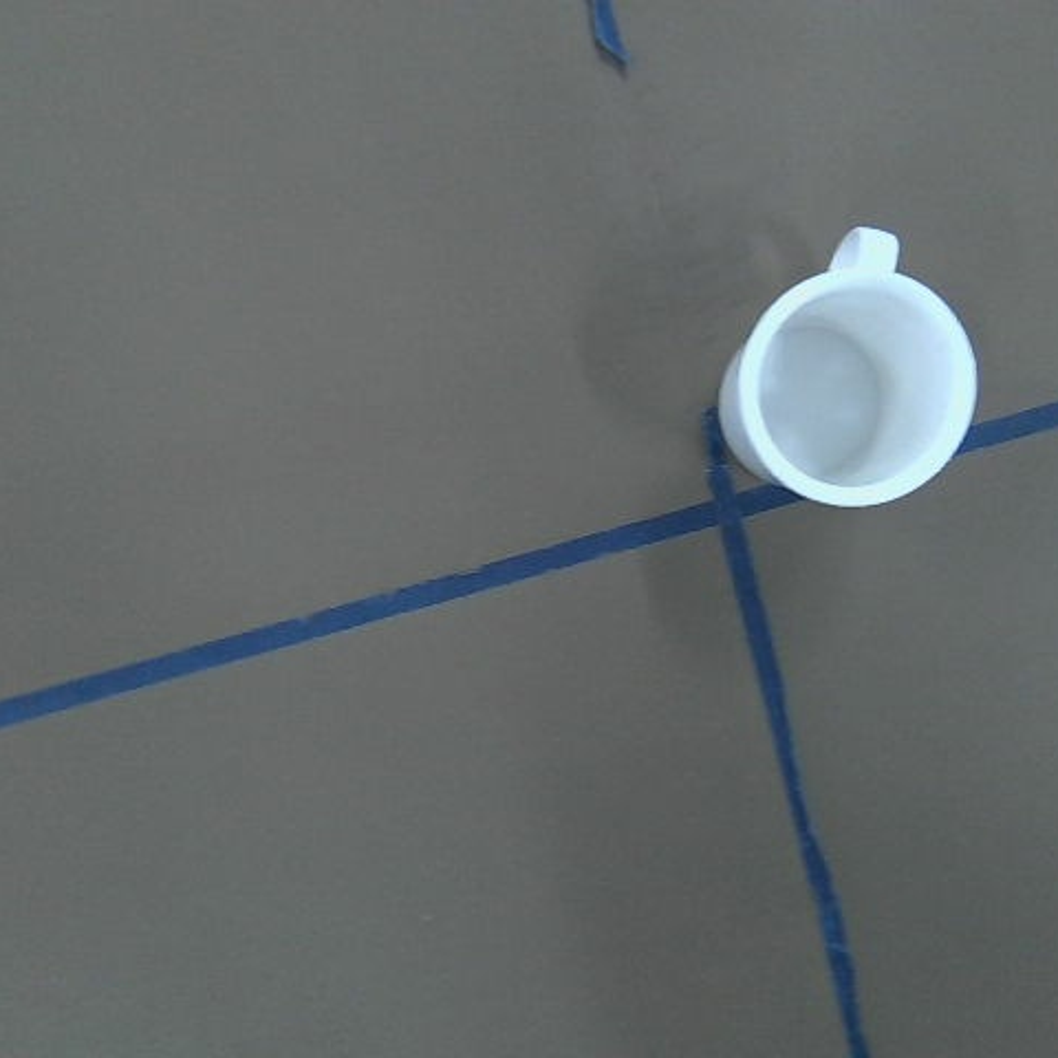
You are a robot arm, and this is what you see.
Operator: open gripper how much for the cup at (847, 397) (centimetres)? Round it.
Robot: about 8cm
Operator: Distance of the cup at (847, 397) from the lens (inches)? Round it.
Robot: about 15in
